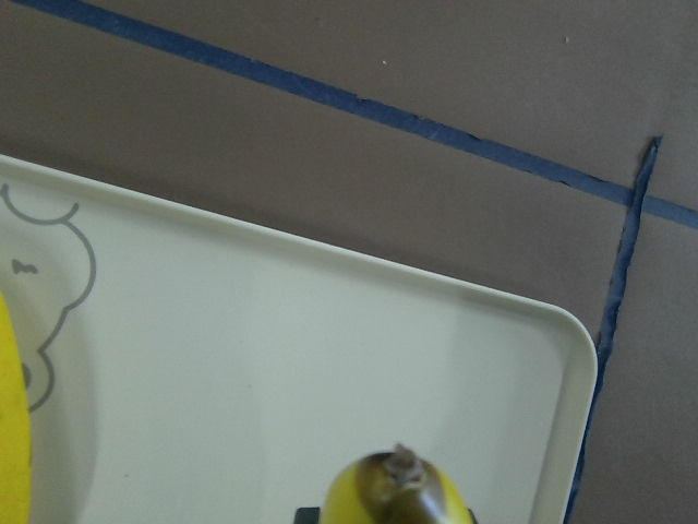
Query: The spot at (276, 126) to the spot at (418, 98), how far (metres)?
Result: The distance is about 0.073 m.
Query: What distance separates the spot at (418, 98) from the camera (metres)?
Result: Roughly 0.257 m from the viewpoint.
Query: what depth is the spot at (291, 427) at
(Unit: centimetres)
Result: 24.6 cm, roughly.
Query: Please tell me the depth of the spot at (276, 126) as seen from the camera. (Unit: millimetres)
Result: Depth: 243 mm.
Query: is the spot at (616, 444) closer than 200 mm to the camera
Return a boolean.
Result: False
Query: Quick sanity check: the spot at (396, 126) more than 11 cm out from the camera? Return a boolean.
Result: True
